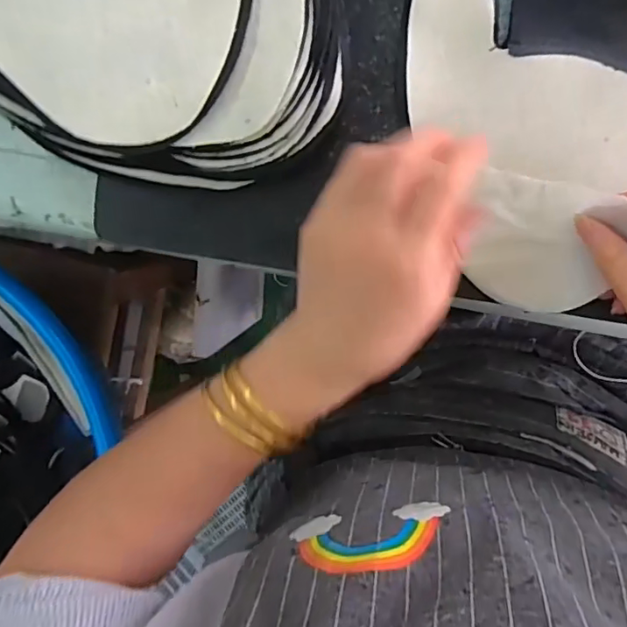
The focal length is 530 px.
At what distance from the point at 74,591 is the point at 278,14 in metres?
0.293

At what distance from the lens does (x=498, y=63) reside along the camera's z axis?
0.877ft

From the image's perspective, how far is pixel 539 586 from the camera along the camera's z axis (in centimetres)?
18.5

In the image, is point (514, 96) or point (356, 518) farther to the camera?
point (514, 96)

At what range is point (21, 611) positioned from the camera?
0.273 meters

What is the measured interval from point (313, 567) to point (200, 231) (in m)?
0.193

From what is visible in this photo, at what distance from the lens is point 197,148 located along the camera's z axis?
274 mm

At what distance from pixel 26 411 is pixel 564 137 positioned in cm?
69.2

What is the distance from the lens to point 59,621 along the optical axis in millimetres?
267

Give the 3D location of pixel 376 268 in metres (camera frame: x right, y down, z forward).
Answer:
(0.029, -0.021, 0.227)

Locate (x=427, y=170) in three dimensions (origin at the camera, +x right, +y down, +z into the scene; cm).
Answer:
(5.1, -6.4, 21.9)

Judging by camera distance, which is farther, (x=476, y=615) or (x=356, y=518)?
(x=356, y=518)

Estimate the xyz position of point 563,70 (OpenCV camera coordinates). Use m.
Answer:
(0.139, -0.135, 0.261)

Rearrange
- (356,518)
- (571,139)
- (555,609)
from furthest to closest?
(571,139) > (356,518) > (555,609)

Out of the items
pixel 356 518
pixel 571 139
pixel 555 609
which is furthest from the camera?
pixel 571 139

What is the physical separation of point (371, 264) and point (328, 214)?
1.37 inches

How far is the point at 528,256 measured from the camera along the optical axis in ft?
0.935

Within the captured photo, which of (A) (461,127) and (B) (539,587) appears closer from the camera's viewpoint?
(B) (539,587)

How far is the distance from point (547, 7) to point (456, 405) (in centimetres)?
26.4

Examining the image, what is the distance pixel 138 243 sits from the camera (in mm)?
338

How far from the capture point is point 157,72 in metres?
0.265

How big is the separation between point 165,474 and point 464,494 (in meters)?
0.158

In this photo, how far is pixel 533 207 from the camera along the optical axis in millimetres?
280
